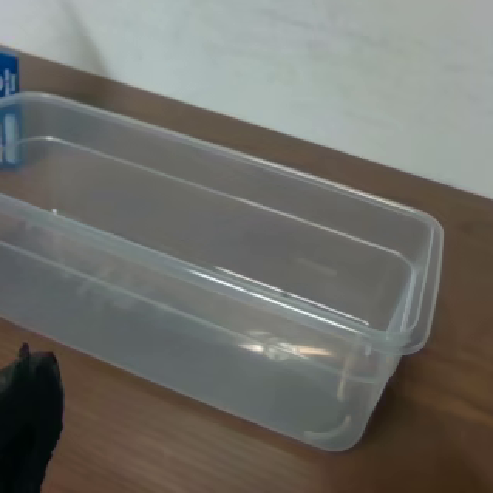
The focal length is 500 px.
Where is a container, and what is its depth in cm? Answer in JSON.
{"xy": [286, 333], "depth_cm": 23.7}
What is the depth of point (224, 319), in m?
0.24
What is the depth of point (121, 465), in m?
0.25
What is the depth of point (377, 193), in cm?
55.6
